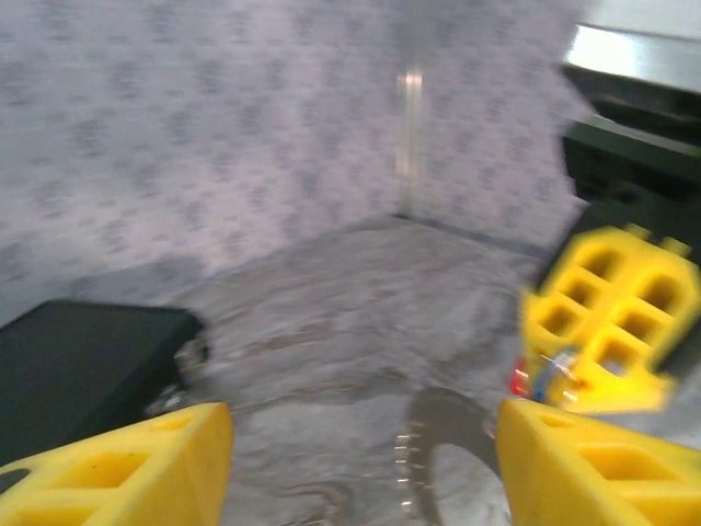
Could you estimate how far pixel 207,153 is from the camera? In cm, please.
64.0 cm
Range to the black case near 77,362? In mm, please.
379 mm
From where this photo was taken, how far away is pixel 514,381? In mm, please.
439 mm
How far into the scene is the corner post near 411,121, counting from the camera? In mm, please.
902 mm
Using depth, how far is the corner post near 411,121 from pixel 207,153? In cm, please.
44.9 cm
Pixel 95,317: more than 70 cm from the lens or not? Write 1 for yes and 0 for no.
0
